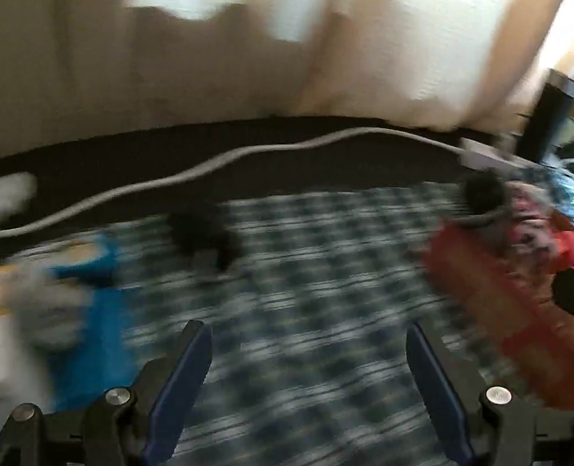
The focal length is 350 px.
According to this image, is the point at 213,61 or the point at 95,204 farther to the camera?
the point at 213,61

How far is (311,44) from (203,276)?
298mm

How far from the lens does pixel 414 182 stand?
15.87 inches

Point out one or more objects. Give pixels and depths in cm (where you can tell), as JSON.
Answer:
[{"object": "white cable", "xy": [189, 175]}, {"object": "checked cloth", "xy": [303, 288], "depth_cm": 26.8}, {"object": "power strip", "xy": [485, 157], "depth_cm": 45.2}, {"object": "cream curtain", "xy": [247, 3], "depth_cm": 33.4}, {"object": "dark bottle", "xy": [548, 117], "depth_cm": 43.0}, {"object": "blue pack", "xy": [98, 288], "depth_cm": 22.2}]

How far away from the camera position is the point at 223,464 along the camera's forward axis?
0.166 meters

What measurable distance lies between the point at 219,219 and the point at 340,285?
0.355ft

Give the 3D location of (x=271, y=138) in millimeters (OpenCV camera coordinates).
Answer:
(-20, -118, 429)

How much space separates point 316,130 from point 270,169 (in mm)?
121

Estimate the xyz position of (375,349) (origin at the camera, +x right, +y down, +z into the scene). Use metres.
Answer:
(0.062, 0.083, 0.233)

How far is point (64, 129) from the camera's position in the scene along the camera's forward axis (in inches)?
14.02

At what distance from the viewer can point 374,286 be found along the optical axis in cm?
27.9

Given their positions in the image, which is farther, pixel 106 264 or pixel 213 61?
pixel 213 61

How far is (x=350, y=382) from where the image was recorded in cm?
21.3

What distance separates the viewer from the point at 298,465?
169mm

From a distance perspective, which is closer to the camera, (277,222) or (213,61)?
(277,222)

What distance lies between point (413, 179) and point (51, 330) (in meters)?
0.400

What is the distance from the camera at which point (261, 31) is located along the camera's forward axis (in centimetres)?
35.4

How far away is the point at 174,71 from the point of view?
366 millimetres
